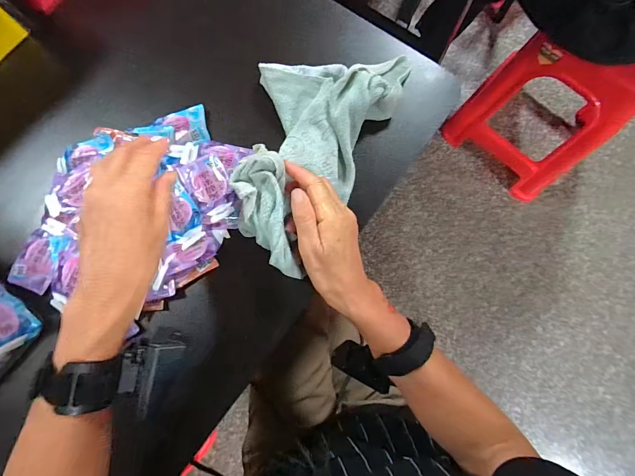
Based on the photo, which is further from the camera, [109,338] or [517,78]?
[517,78]

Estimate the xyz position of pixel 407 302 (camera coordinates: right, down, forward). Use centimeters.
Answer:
(28.9, 20.6, 105.9)

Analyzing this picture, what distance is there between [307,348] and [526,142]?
1.09 m

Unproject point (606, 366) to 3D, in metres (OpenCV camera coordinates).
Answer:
(0.915, 0.405, 1.050)

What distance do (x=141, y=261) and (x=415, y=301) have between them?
95.8cm

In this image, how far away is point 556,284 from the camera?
3.521 feet

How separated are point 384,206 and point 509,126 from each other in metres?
0.54

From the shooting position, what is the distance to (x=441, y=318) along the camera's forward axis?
1.05 m

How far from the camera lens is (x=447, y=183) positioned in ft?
3.76

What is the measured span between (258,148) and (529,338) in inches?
43.15

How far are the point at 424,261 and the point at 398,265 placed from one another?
0.295 ft

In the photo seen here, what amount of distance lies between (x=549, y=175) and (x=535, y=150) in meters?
0.26

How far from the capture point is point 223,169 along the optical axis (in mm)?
379

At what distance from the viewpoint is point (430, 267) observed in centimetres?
109.3

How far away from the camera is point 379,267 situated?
107.3cm

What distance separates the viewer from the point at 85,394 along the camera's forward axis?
0.23 m

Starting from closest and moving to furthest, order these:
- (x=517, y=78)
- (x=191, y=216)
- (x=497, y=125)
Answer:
(x=191, y=216)
(x=517, y=78)
(x=497, y=125)

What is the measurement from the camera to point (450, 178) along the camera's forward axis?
1.15 m

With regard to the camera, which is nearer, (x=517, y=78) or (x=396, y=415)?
(x=396, y=415)

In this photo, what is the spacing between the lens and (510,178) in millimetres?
1095

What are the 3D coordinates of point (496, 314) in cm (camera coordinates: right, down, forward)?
(57.7, 24.7, 107.0)

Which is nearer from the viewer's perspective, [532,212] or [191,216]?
[191,216]

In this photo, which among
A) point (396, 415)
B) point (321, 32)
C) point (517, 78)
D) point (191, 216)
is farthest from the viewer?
point (517, 78)
